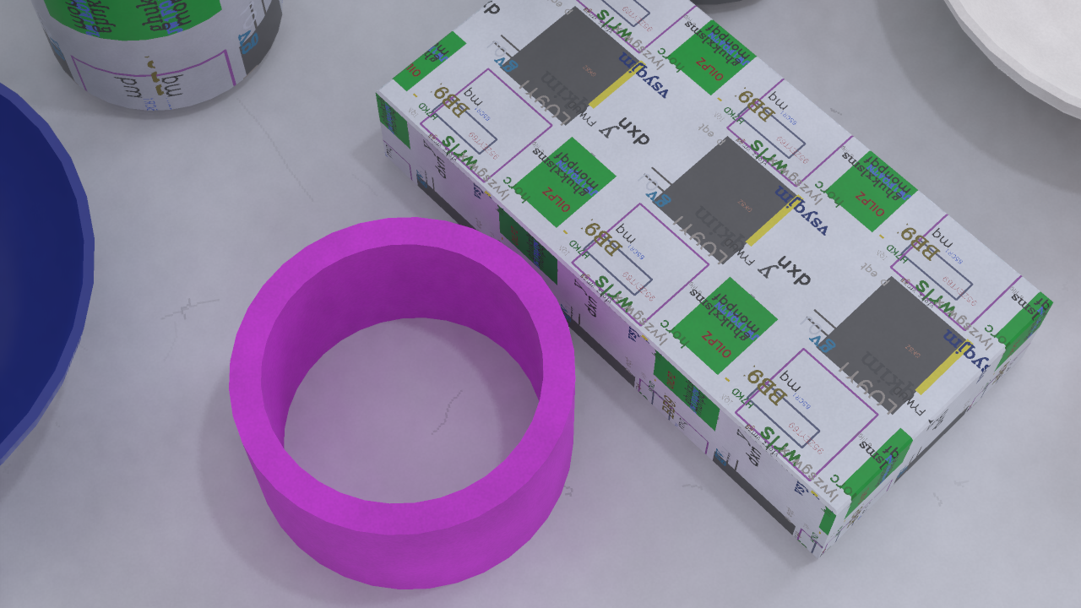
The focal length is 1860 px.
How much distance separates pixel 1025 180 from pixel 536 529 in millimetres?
190

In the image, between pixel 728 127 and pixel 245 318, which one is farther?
pixel 728 127

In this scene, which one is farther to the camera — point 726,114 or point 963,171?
point 963,171

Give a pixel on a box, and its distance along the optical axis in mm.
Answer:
[715, 242], 526 mm

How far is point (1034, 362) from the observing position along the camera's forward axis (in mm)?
552

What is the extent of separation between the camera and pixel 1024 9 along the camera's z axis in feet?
1.971

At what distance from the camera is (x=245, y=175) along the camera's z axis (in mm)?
581

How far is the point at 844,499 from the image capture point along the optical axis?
19.39 inches

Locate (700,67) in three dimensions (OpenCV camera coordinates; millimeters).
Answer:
(47, -70, 551)

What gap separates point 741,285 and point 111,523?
0.192 metres

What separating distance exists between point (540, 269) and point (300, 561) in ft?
0.356

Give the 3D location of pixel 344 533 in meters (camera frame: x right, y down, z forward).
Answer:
(-0.051, 0.060, 0.485)

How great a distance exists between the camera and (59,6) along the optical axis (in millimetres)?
541

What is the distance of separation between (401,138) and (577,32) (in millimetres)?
61

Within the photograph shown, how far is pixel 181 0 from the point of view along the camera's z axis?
21.16 inches

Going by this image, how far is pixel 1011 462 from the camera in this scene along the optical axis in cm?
53.8

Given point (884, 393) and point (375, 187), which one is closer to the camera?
point (884, 393)

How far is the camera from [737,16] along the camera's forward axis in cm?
60.5
